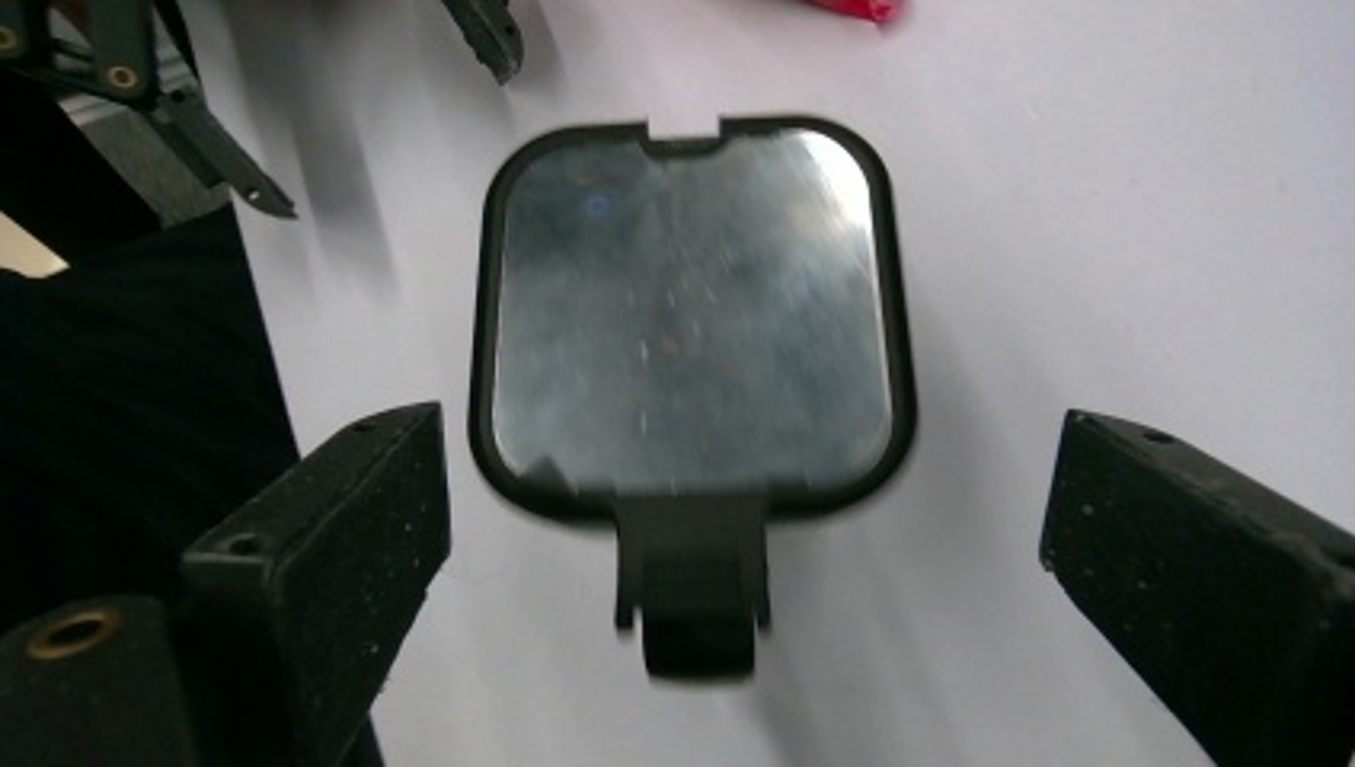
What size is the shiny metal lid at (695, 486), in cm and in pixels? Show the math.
True span ≈ 9.7 cm
Opposite edges: (681, 140), (704, 676)
Span in pixels = √((704 - 681)² + (676 - 140)²) = 536 px
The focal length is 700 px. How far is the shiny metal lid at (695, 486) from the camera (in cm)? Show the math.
Depth = focal length · true span / span in pixels = 700 · 9.7 / 536 = 12.7 cm
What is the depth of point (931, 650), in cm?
18.2
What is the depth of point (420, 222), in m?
0.226
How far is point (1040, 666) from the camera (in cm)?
18.0
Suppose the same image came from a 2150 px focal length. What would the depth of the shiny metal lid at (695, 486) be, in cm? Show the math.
Depth = focal length · true span / span in pixels = 2150 · 9.7 / 536 = 38.9 cm
